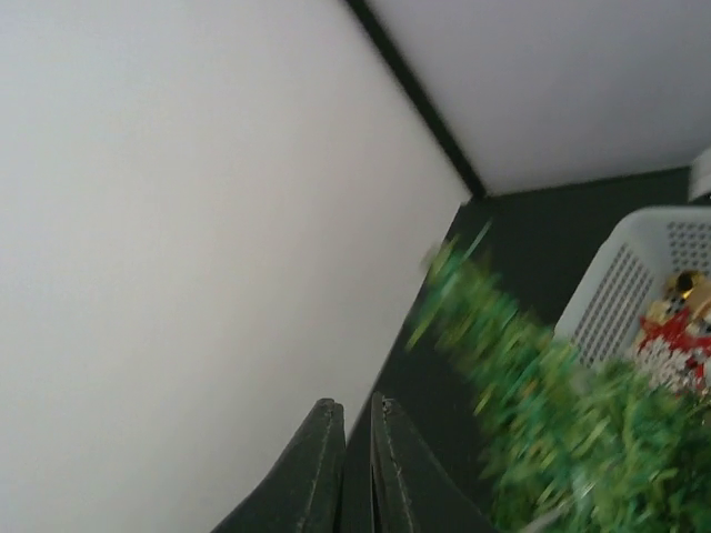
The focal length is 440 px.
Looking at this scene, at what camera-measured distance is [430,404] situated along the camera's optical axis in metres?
0.704

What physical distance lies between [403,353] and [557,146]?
19.40 inches

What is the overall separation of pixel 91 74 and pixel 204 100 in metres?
0.137

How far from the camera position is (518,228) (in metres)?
0.829

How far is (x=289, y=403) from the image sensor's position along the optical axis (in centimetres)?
68.9

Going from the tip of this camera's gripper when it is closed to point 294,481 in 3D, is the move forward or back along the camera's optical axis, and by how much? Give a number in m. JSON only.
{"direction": "back", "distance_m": 0.037}

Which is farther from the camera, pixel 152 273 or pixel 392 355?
pixel 392 355

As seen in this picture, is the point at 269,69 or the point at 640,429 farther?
the point at 269,69

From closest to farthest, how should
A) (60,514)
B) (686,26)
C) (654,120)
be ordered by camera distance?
(60,514)
(686,26)
(654,120)

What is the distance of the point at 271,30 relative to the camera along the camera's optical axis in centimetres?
67.2

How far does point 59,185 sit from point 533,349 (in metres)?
0.544

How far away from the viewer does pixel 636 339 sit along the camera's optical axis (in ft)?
1.818

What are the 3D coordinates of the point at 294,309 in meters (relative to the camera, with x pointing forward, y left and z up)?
(0.697, 0.099, -0.063)

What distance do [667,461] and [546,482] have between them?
4.24 inches

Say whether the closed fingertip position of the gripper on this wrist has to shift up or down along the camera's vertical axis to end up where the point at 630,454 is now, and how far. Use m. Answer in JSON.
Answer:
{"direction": "down", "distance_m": 0.052}

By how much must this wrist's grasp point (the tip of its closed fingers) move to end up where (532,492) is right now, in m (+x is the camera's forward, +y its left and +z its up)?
(0.053, -0.060, -0.044)

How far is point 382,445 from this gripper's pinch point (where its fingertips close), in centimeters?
2.4

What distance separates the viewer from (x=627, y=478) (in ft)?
0.630

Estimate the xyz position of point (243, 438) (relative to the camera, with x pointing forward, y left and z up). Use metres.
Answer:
(0.636, 0.166, -0.246)

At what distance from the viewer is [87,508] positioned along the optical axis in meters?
0.504

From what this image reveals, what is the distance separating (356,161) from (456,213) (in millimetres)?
305

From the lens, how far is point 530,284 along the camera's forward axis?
729mm

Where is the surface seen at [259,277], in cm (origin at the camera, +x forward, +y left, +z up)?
(65.7, 14.7, -1.1)

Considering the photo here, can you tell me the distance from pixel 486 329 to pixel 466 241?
0.802 metres

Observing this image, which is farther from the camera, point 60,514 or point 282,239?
point 282,239

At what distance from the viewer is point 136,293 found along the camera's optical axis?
0.543 meters

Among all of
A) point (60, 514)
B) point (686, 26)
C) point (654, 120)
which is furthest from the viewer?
point (654, 120)
